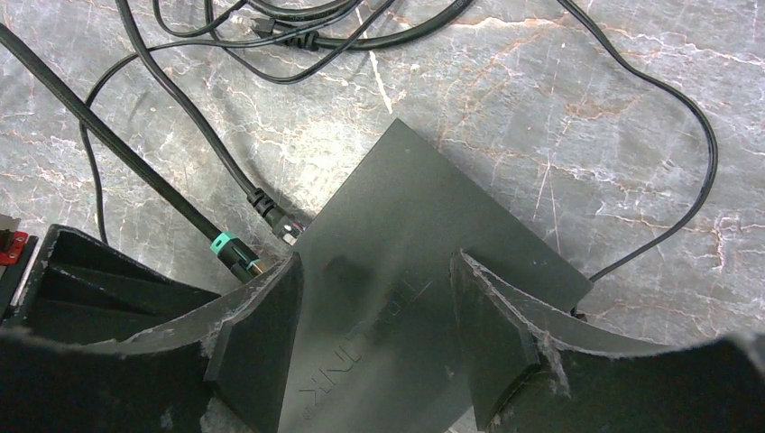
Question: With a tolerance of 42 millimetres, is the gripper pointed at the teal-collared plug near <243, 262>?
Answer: no

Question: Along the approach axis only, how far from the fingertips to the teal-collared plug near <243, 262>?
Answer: 1.9 centimetres

